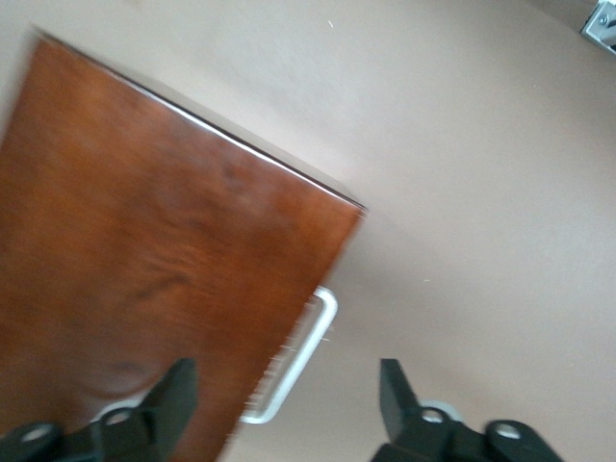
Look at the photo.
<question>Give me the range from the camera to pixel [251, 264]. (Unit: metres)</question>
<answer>0.290 metres</answer>
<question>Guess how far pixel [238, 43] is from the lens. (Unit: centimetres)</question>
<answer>44.3 centimetres</answer>
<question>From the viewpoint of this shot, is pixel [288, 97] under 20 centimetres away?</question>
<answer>no</answer>
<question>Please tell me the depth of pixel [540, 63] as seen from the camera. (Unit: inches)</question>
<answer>18.3 inches</answer>
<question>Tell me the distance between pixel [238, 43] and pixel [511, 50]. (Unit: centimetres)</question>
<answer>33.7 centimetres</answer>
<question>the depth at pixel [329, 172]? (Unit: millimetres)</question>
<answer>486 millimetres</answer>
